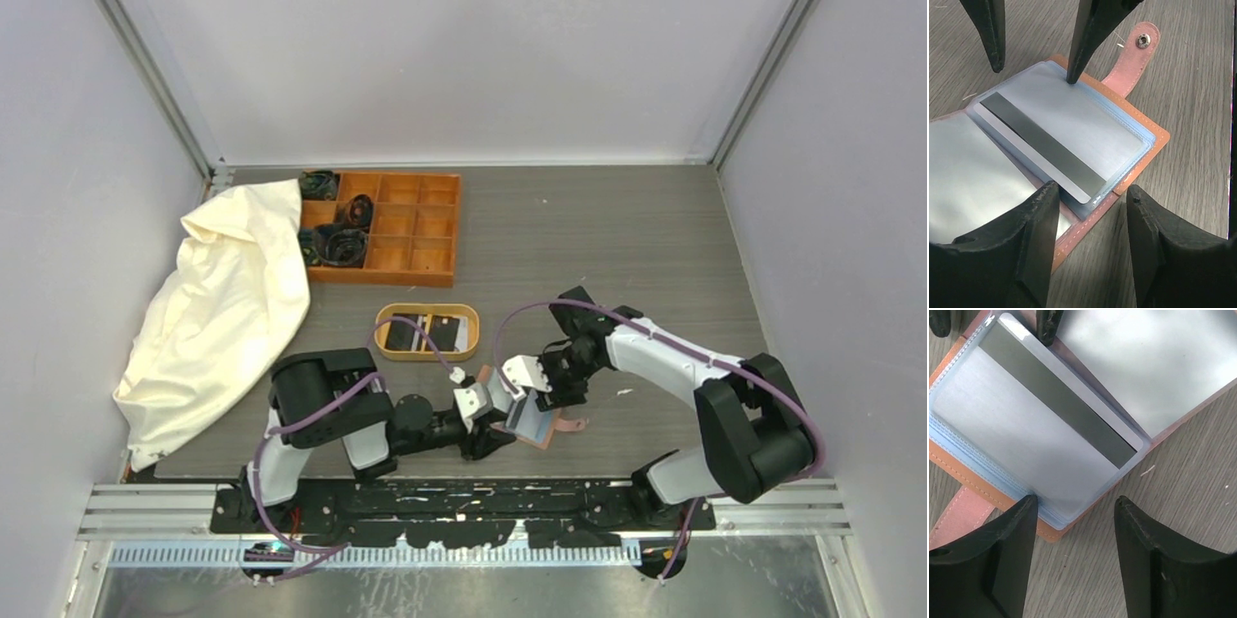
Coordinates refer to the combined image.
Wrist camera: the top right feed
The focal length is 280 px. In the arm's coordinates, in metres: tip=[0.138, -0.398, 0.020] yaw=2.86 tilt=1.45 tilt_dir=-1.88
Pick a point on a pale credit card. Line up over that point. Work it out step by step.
Pale credit card: pixel (1050, 128)
Going straight down, the gripper lands at: (1092, 189)
Offset right in the picture ≈ -0.025 m
Offset up in the picture ≈ 0.032 m
Picture right, in the arm's axes = (cos(yaw), sin(yaw)) = (cos(2.86), sin(2.86)) = (-0.961, 0.278)
Picture up, in the arm's axes = (-sin(yaw), cos(yaw)) = (-0.278, -0.961)
Move = offset right * picture right + offset up * picture up = -0.025 * (-0.961, 0.278) + 0.032 * (-0.278, -0.961) = (0.015, -0.038) m
Target = tip + move = (0.138, -0.398) + (0.015, -0.038) = (0.153, -0.436) m
Distance to move = sqrt(0.015^2 + (-0.038)^2) = 0.041 m
Already lined up (within 0.02 m)? 0.041 >= 0.02, so no
